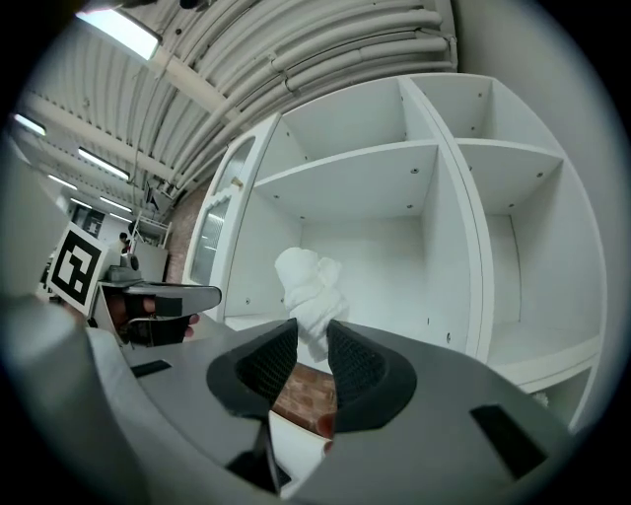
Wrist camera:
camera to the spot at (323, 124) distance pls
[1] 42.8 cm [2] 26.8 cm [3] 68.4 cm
1

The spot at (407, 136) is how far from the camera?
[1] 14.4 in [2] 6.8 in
1

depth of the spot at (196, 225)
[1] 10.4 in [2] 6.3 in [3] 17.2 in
3

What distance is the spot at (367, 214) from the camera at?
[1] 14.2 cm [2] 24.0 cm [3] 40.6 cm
3

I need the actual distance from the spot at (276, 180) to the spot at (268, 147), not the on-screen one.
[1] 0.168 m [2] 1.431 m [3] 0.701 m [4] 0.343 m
1

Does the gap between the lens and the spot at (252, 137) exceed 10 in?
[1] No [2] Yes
2

